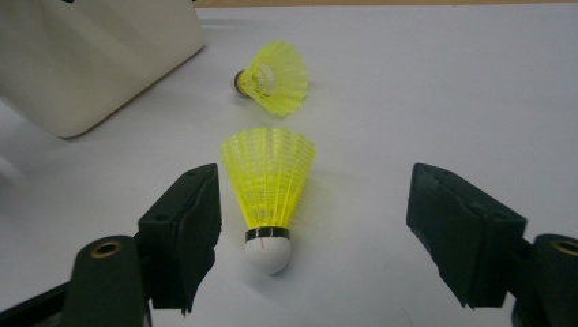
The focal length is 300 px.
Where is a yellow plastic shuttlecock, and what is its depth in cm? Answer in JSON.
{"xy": [267, 154], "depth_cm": 17.9}
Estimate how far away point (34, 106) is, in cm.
30.4
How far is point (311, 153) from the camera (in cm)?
19.5
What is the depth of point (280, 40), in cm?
40.3
